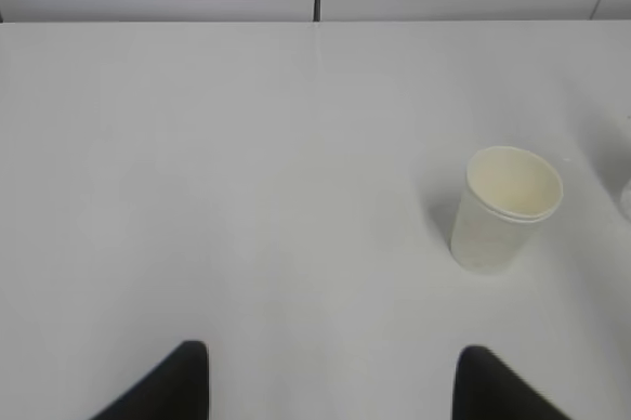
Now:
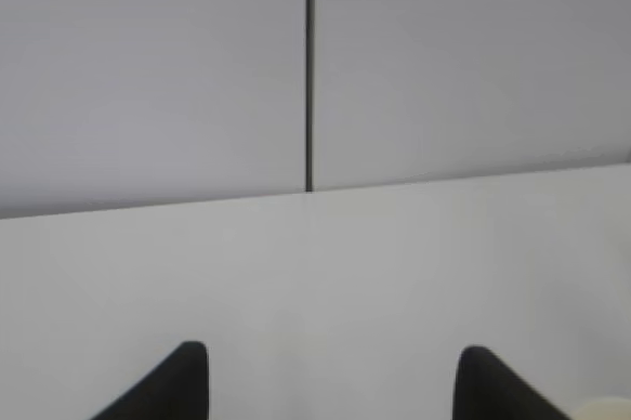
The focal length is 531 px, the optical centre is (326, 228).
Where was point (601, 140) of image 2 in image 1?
out of view
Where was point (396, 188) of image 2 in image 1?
[389, 24]
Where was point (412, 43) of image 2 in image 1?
out of view
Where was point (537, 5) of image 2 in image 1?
out of view
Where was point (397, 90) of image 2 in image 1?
out of view
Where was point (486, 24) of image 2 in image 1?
out of view
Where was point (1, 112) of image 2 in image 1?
out of view
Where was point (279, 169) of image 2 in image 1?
out of view
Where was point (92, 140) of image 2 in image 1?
out of view
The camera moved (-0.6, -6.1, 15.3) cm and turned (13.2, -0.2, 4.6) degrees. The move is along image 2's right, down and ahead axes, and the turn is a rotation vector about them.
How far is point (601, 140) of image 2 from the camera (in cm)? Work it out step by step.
Same point in image 1: out of view, so can't triangulate
Depth by eye ~ 59.9 cm
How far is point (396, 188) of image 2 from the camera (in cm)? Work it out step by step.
Same point in image 1: (389, 24)
Lens distortion: small
Without the rotation = (389, 24) rotated by (-13.2, 0.2, -4.6) degrees = (376, 151)
Disparity in y = 151 - 188 = -37 px
Pixels from centre = 151 - 228 = -77 px
Depth = (focal length * move down - pixels from centre * move ahead) / disparity = (531 * (-6.1) - (-77) * 15.3) / (-37) = (-3239.1 - (-1178.1)) / (-37) = -2061 / (-37) = 55.7 cm
